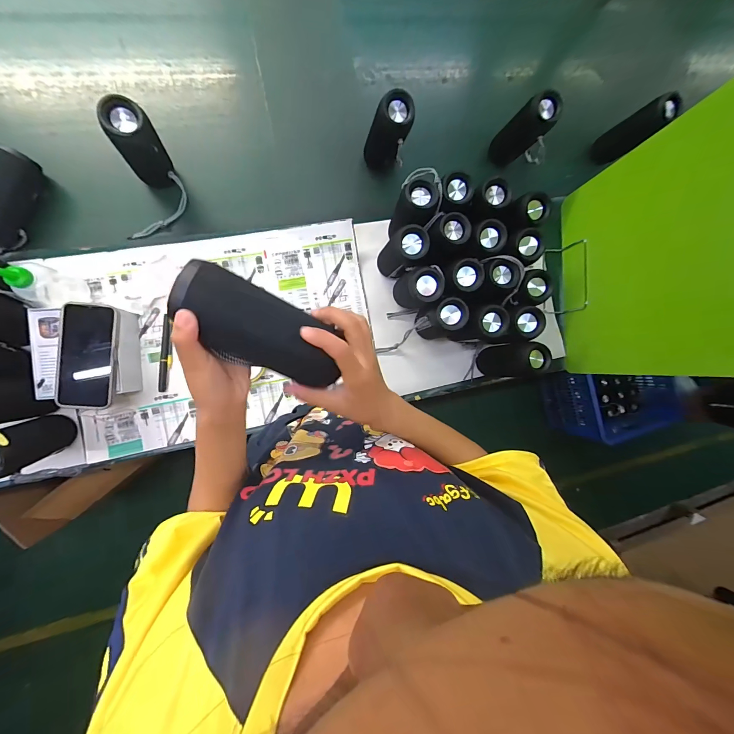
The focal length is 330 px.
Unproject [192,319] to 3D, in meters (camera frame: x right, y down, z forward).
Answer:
(-0.138, -0.037, 0.257)

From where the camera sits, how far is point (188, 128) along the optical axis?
64.7cm

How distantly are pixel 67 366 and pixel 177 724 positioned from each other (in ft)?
1.730

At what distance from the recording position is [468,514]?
27.3 cm

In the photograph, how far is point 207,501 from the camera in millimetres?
361

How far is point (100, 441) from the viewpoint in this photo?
0.587m

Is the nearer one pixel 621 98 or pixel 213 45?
pixel 213 45

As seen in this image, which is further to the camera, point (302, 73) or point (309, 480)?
point (302, 73)

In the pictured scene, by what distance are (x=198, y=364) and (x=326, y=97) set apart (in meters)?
0.699

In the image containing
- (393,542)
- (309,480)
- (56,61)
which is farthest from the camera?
(56,61)

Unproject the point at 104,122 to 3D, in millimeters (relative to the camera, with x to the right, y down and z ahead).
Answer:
(-378, -352, 470)

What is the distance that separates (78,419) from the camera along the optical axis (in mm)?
587

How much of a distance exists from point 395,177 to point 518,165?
1.099 ft

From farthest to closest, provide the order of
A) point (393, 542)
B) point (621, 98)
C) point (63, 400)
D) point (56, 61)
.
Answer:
point (621, 98), point (56, 61), point (63, 400), point (393, 542)

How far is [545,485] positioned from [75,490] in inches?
51.47

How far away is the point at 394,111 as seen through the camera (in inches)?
22.23

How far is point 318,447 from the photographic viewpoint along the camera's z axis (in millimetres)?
380

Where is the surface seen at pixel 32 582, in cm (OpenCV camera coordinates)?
(-128.2, 82.6, 125.0)

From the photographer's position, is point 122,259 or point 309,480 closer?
point 309,480

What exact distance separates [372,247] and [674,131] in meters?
0.539

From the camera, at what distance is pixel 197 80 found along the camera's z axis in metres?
0.642

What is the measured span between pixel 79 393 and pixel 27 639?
1502mm

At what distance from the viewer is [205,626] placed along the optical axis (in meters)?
0.218
